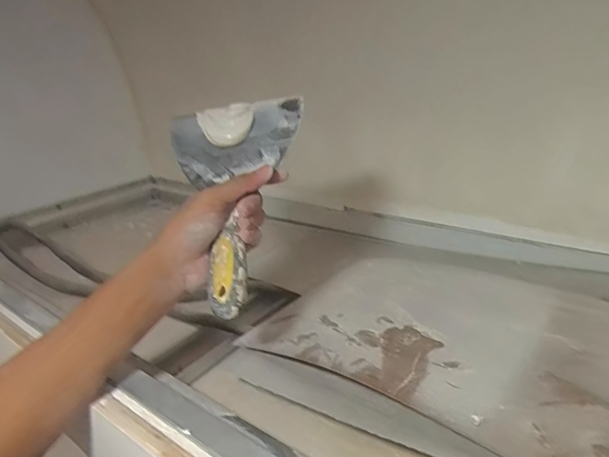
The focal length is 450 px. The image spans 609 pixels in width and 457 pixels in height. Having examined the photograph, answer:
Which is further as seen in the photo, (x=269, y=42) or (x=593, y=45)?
(x=269, y=42)

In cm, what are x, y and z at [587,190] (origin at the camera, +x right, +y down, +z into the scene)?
(34.5, -4.7, 58.4)

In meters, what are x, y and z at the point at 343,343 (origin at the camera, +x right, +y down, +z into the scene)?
(0.038, 0.112, 0.446)

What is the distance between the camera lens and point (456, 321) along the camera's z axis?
0.477m

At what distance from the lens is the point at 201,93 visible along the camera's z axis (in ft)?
3.455

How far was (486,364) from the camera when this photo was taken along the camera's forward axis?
1.349ft

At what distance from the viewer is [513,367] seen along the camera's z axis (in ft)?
1.333

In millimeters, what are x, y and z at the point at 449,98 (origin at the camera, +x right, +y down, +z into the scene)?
(191, -173, 617)

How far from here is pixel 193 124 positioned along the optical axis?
0.453 m

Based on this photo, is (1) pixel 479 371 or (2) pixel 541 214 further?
(2) pixel 541 214

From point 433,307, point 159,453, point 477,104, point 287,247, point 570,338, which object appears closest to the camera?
point 159,453

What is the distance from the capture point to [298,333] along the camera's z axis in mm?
479

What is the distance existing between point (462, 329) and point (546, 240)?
23.7cm

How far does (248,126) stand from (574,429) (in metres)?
0.369

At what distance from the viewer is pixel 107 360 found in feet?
1.196

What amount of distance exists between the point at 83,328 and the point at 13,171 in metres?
0.382

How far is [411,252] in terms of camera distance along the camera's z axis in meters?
0.666

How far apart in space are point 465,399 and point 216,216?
25.6 centimetres

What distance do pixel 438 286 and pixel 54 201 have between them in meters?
0.663

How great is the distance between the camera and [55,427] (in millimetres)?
345

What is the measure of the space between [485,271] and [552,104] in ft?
0.720

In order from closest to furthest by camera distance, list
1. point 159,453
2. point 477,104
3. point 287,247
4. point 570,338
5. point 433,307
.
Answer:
point 159,453
point 570,338
point 433,307
point 477,104
point 287,247

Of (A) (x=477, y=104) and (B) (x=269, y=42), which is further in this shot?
(B) (x=269, y=42)
